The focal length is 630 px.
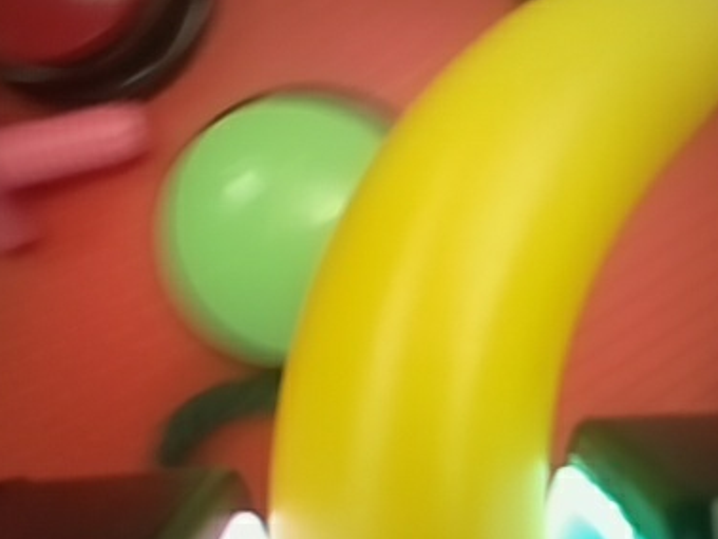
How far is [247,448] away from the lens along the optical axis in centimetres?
20.1

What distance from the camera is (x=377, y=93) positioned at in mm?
197

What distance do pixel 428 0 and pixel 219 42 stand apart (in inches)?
2.61

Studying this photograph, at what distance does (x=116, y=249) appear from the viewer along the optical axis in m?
0.20

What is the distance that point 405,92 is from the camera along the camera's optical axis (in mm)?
197

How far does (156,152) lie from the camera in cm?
20.1

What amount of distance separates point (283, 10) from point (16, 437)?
6.37 inches

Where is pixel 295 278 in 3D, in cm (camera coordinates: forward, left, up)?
(16.8, 1.7, -0.2)

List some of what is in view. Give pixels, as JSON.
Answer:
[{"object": "banana toy", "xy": [464, 374]}]

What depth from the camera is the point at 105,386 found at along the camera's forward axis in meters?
0.20

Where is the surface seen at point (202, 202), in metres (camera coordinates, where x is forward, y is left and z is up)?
(0.169, 0.041, 0.018)

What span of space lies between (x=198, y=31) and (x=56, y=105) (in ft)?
0.16

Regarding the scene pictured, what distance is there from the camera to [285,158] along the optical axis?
0.545 feet

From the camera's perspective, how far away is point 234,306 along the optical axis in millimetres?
170

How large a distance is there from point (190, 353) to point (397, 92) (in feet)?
0.34
